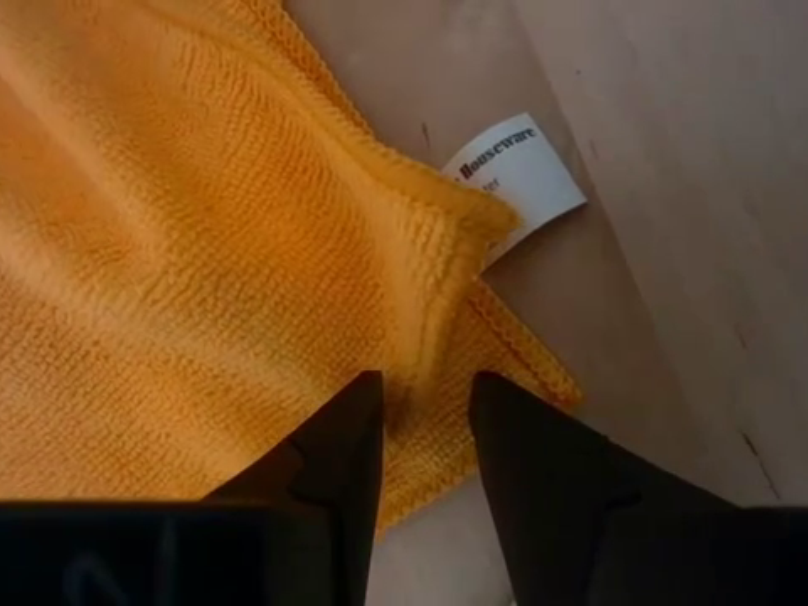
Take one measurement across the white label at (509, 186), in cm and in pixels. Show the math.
True size ~ 2.0 cm
Opposite edges: (476, 136), (536, 228)
Size in the image = sqrt((536 - 476)**2 + (228 - 136)**2) = 110 px
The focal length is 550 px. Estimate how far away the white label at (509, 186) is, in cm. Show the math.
Depth = focal length * true size / size in the image = 550 * 2.0 / 110 = 10.0 cm
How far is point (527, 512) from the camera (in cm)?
8.2
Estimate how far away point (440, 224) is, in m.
0.09
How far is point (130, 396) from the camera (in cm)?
11.3
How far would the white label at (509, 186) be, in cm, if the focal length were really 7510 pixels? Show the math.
Depth = focal length * true size / size in the image = 7510 * 2.0 / 110 = 136.5 cm
